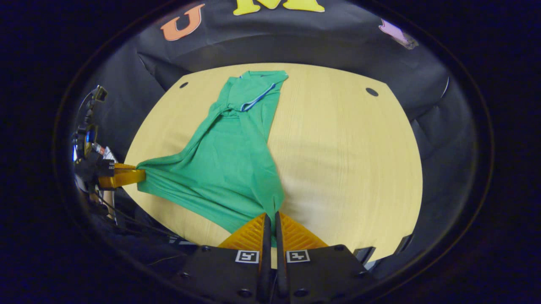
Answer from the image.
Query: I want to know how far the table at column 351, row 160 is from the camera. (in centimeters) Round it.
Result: The scene depth at the table at column 351, row 160 is 25 centimeters.
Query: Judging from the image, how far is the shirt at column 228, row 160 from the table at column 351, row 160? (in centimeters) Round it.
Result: The distance of the shirt at column 228, row 160 from the table at column 351, row 160 is about 26 centimeters.
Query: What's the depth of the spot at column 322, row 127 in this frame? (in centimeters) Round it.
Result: The camera sees the spot at column 322, row 127 at a depth of 29 centimeters.
